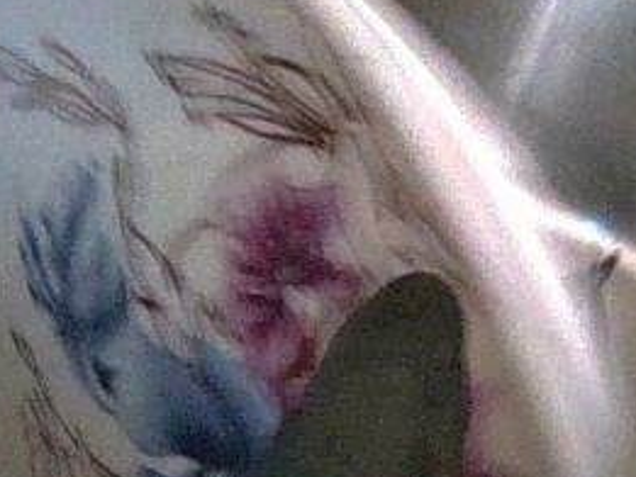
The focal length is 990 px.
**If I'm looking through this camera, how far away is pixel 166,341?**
Close to 17.1 cm.

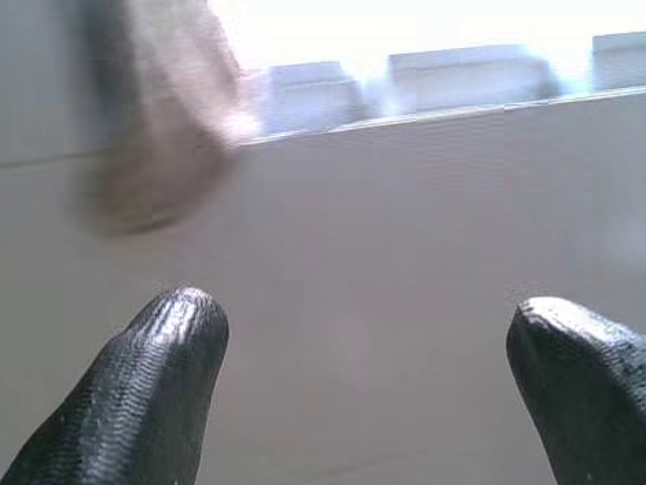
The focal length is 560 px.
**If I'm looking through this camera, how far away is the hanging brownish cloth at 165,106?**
Close to 30.0 cm.

